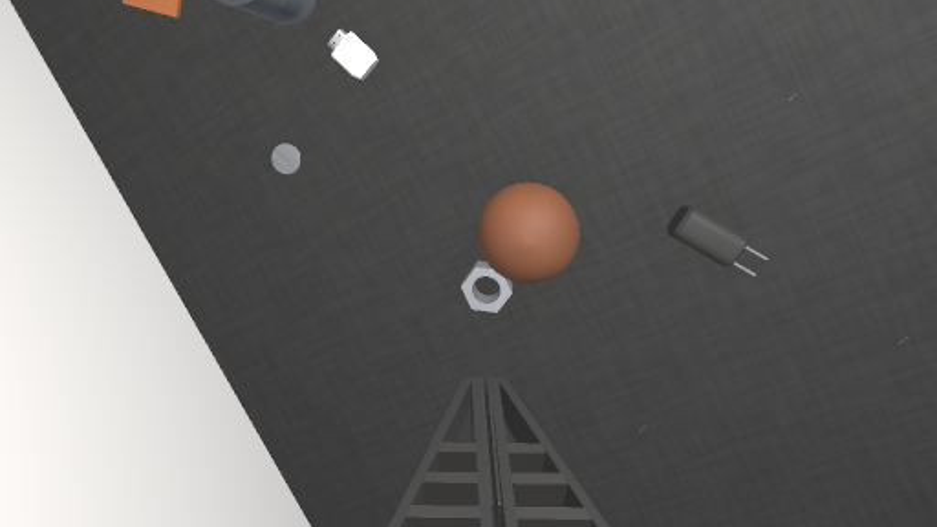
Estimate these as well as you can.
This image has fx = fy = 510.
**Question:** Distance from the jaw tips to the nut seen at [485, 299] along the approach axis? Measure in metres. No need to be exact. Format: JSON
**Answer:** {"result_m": 0.21}

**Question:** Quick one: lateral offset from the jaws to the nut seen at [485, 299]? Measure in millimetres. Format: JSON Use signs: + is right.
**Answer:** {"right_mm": 22}

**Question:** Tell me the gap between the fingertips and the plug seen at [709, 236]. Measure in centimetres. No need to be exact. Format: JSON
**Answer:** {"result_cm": 27}

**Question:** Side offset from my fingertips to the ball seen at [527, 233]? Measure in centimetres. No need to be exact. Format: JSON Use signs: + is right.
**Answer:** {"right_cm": 4}

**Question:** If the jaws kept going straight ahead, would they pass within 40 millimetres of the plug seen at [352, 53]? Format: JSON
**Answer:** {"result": false}

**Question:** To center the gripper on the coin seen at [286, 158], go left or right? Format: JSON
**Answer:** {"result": "left"}

